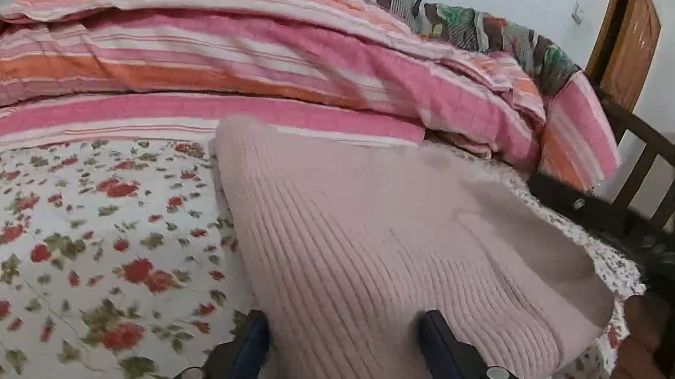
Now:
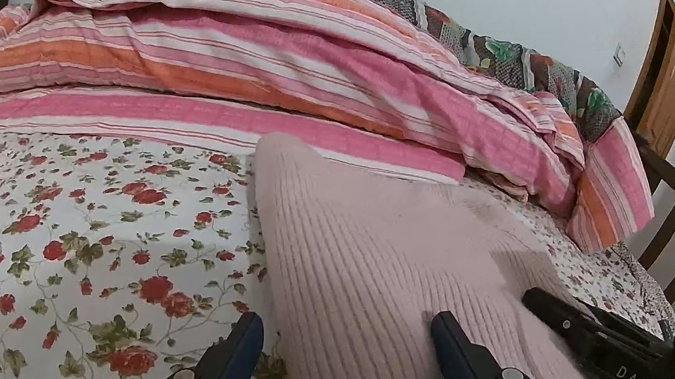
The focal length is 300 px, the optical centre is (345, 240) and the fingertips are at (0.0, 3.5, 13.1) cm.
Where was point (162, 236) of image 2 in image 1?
[138, 223]
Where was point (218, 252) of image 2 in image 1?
[191, 231]
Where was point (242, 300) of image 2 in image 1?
[217, 269]
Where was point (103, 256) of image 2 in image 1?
[86, 249]
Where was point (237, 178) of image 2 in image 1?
[202, 163]
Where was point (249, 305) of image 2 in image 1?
[224, 274]
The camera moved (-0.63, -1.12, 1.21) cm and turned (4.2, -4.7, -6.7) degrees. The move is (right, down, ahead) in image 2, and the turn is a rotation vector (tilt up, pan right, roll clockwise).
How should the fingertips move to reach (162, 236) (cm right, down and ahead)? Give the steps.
Match in image 1: (138, 223)
Lens distortion: too large to triangulate
Depth ≈ 16.3 cm
Right of the camera ≈ -11.5 cm
Down from the camera ≈ -0.3 cm
From the fingertips = (right, down, depth) - fingertips = (-11.5, -0.3, 16.3) - (0.0, 3.5, 13.1) = (-11.5, -3.8, 3.2) cm
Between the fingers? no
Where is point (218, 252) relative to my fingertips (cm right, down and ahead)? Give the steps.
Match in image 1: (191, 231)
Lens distortion: too large to triangulate
Depth ≈ 17.2 cm
Right of the camera ≈ -7.8 cm
Down from the camera ≈ 0.8 cm
From the fingertips = (right, down, depth) - fingertips = (-7.8, 0.8, 17.2) - (0.0, 3.5, 13.1) = (-7.8, -2.7, 4.1) cm
Between the fingers? no
